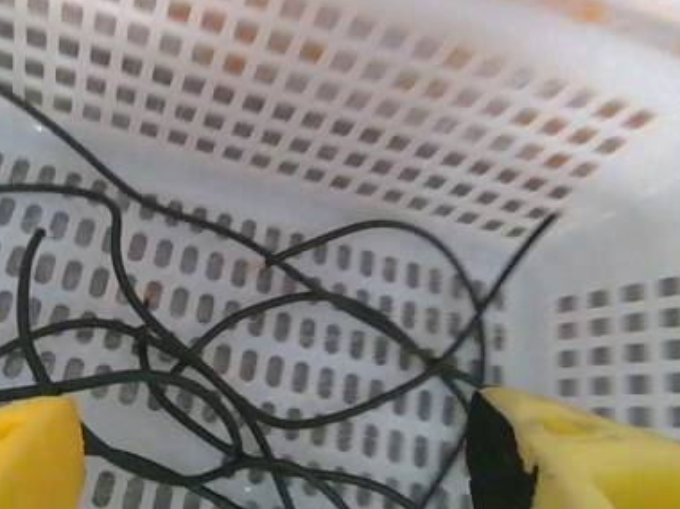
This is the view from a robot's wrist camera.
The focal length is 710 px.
Operator: How much space is there between your fingertips and the white basket at [273, 76], in m? Tell me briefly.
Robot: Roughly 0.151 metres.
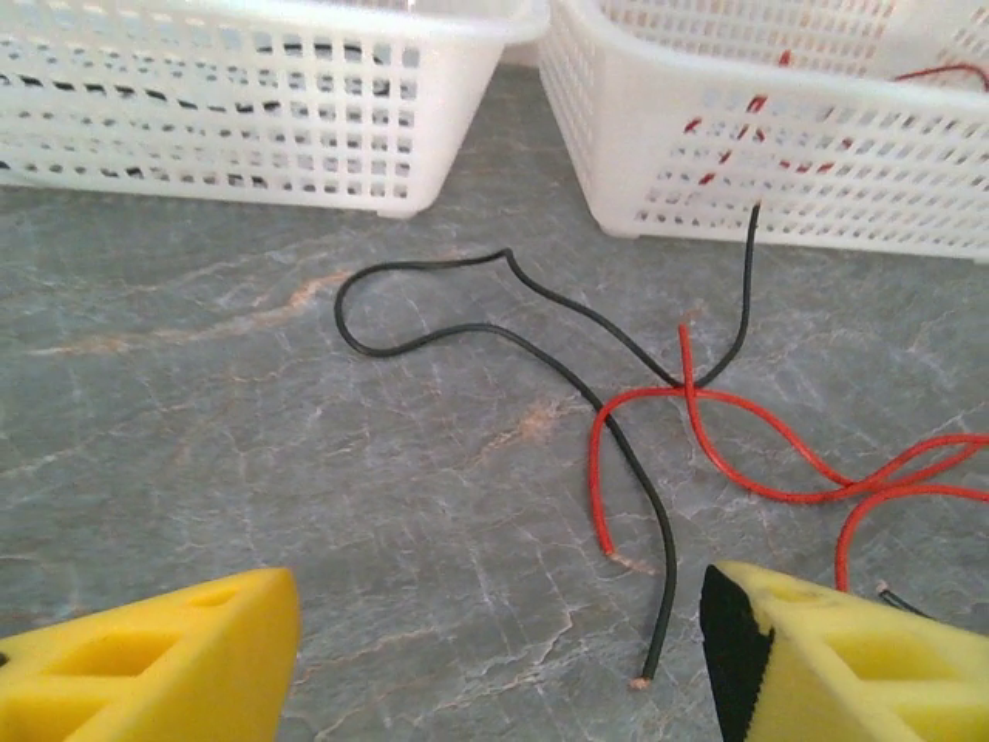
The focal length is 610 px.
Operator: How much space is there between your fingertips and the white basket at [859, 161], in m? Tell me briefly.
Robot: Roughly 0.280 metres.
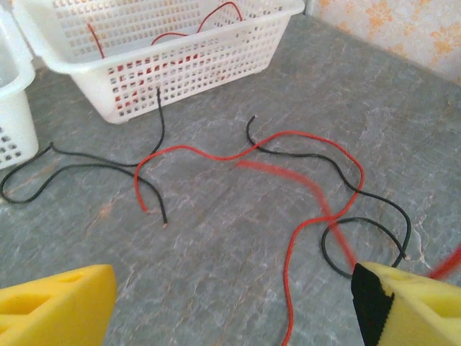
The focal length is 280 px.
Operator: How much space is there between your fingertips and the white basket at [18, 137], in m? Tell me briefly.
Robot: Roughly 0.307 metres.
